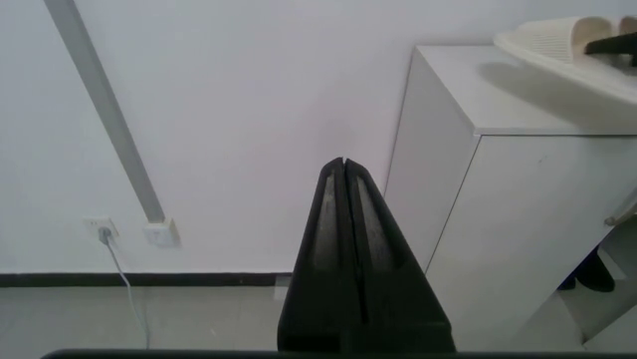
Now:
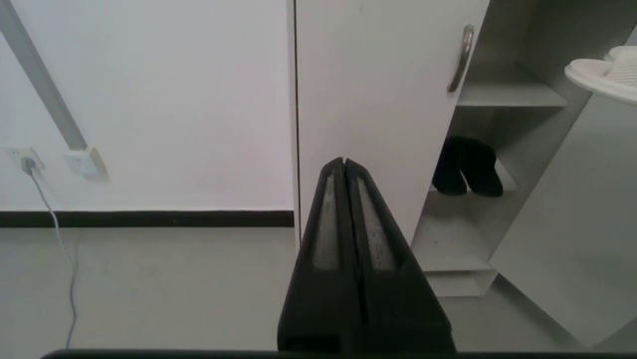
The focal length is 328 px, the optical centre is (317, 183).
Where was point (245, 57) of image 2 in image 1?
[345, 142]
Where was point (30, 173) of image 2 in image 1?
[106, 242]
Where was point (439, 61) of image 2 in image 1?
[611, 204]
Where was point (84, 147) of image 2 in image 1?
[162, 219]
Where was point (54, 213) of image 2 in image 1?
[124, 275]
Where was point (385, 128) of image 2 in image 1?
[531, 253]
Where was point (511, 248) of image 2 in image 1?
[614, 333]
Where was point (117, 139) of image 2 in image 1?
[199, 213]
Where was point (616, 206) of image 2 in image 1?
out of view
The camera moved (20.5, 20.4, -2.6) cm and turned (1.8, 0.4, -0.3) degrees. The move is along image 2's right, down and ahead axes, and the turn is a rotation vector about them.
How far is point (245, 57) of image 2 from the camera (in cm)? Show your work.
Match in image 1: (345, 142)
Lens distortion: small
Corrected for the turn = (345, 142) rotated by (-1.8, -0.4, 0.3) degrees = (343, 153)
Disparity in x = 343 − 245 = 98 px
Pixels from centre = 343 − 317 = 26 px
Depth = (focal length × move right − pixels from centre × move ahead) ÷ disparity = (328 × 20.5 − 26 × (-2.6)) ÷ 98 = (6724 − (-67.6)) ÷ 98 = 6791.6 ÷ 98 = 69.3 cm
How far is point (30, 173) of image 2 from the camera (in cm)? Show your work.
Match in image 1: (106, 242)
Lens distortion: small
Corrected for the turn = (106, 242) rotated by (-1.8, -0.4, 0.3) degrees = (101, 252)
Disparity in y = 252 − 173 = 79 px
Pixels from centre = 252 − 183 = 69 px
Depth = (focal length × move down − pixels from centre × move ahead) ÷ disparity = (328 × 20.4 − 69 × (-2.6)) ÷ 79 = (6691.2 − (-179.4)) ÷ 79 = 6870.6 ÷ 79 = 87.0 cm
